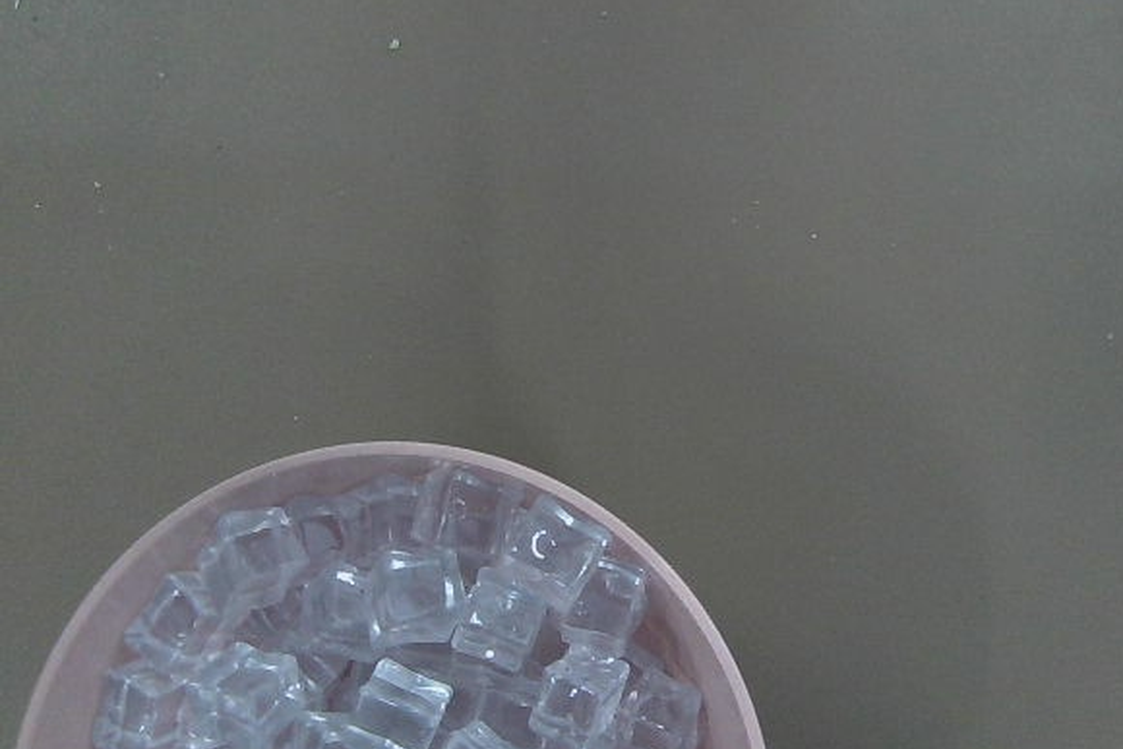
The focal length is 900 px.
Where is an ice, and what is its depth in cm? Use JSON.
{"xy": [415, 585], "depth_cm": 26.3}
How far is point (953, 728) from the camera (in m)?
0.319
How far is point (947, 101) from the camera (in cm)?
33.9
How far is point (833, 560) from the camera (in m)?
0.326
